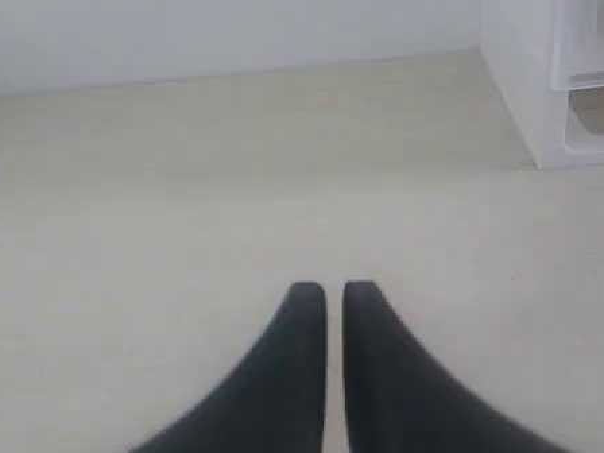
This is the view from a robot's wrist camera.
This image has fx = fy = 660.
The scene depth at the spot at (146, 433) is 30.2 centimeters.
Seen from the camera, the spot at (329, 266) lies at a depth of 37.6 centimeters.
Of the spot at (384, 360) and the spot at (299, 3), the one sitting further away is the spot at (299, 3).
The distance from the spot at (329, 266) to the spot at (263, 35) is 29.2 centimeters.
The estimated distance from the spot at (225, 55) to the spot at (146, 433) is 38.7 centimeters.
